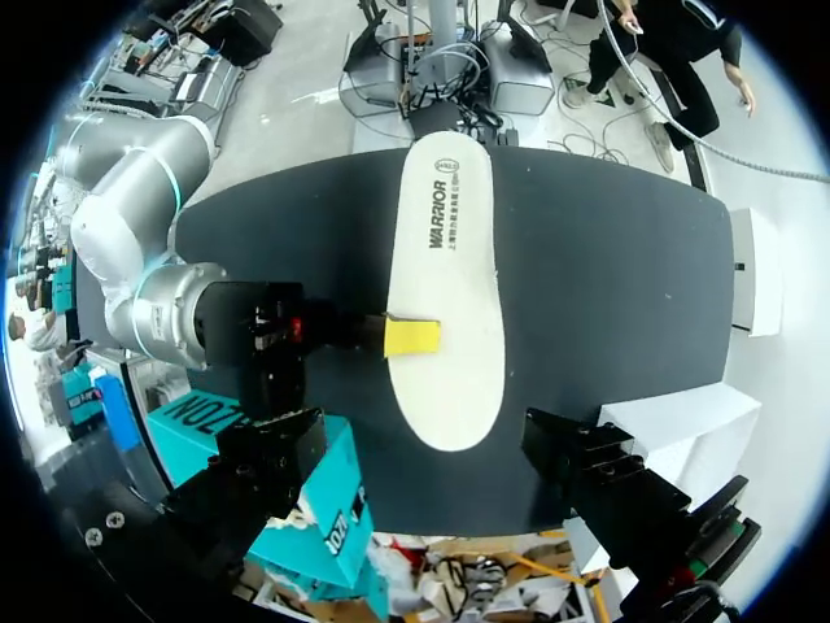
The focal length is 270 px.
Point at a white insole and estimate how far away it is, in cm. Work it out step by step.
Pixel: (448, 390)
Edge pixels: (389, 293), (496, 290)
Size in pixels = sqrt((496 - 389)^2 + (293 - 290)^2) = 107 px
Actual size ≈ 7.4 cm
Distance from the camera = focal length * actual size / size in pixels = 270 * 7.4 / 107 = 18.7 cm
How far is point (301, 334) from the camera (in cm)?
16.7
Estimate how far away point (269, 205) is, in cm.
36.1
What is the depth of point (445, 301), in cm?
18.6
